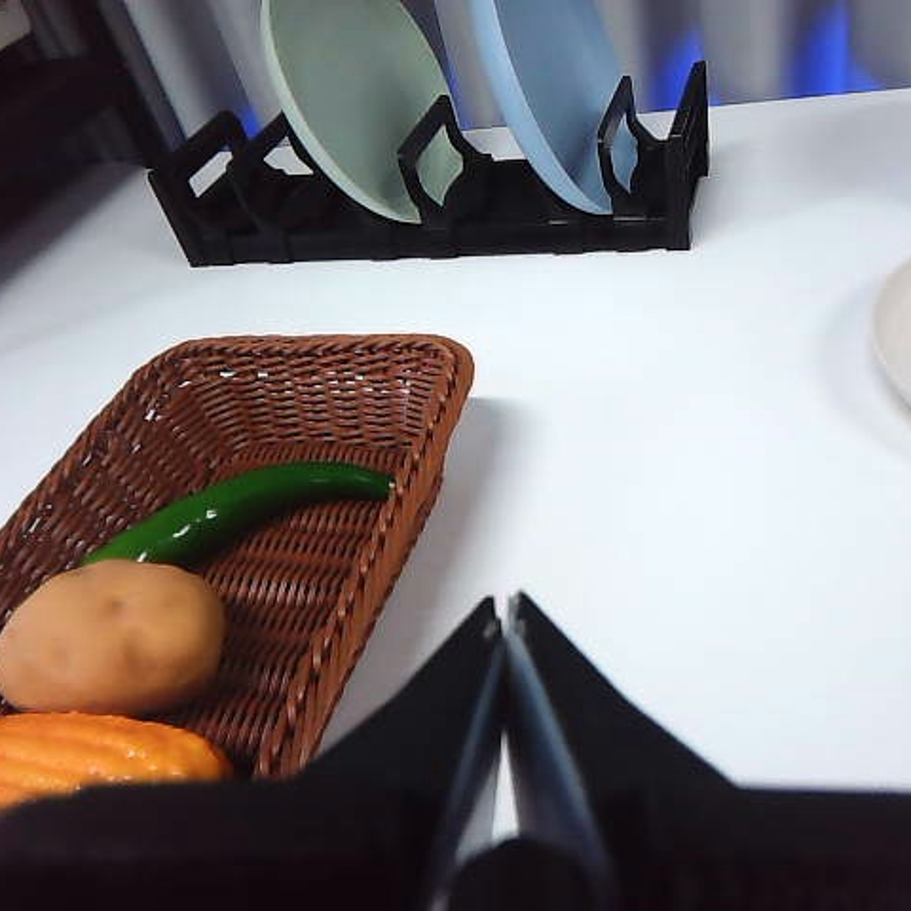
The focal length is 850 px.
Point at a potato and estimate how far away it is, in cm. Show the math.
Pixel: (118, 636)
Opposite edges: (0, 632), (221, 641)
Span in pixels = √((221 - 0)² + (641 - 632)²) = 221 px
Actual span ≈ 8.5 cm
Distance = focal length × actual span / span in pixels = 850 × 8.5 / 221 = 32.7 cm
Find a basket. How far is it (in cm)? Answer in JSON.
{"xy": [215, 409], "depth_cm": 47.8}
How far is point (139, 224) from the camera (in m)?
0.782
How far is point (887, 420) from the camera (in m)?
0.423
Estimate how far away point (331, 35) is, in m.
0.604
